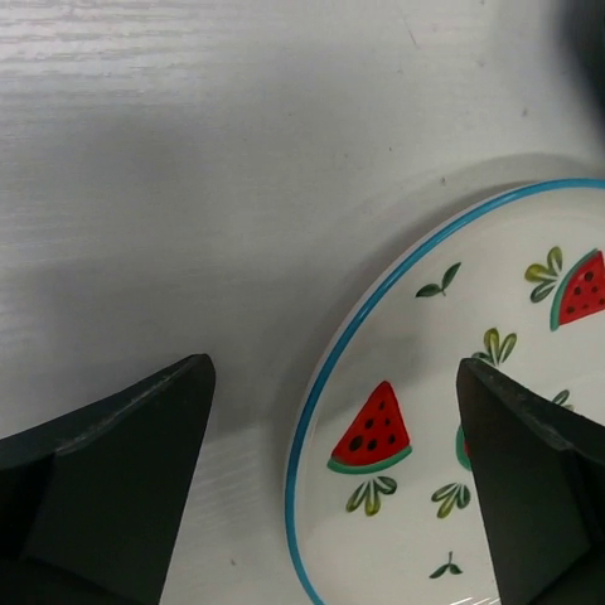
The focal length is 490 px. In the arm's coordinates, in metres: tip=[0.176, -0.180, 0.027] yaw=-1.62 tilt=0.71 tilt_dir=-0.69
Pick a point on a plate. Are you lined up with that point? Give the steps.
Plate: at (564, 282)
Going straight down, the gripper lands at: (315, 348)
Offset right in the picture ~ 0.108 m
Offset up in the picture ~ 0.010 m
Picture right, in the arm's axes = (cos(yaw), sin(yaw)) = (cos(-1.62), sin(-1.62)) = (-0.049, -0.999)
Picture up, in the arm's axes = (-sin(yaw), cos(yaw)) = (0.999, -0.049)
Move = offset right * picture right + offset up * picture up = 0.108 * (-0.049, -0.999) + 0.010 * (0.999, -0.049) = (0.005, -0.108) m
Goal = tip + move = (0.176, -0.180) + (0.005, -0.108) = (0.181, -0.288) m
Distance to move = sqrt(0.005**2 + (-0.108)**2) = 0.108 m
Lined up (within 0.02 m)? 0.108 >= 0.02, so no
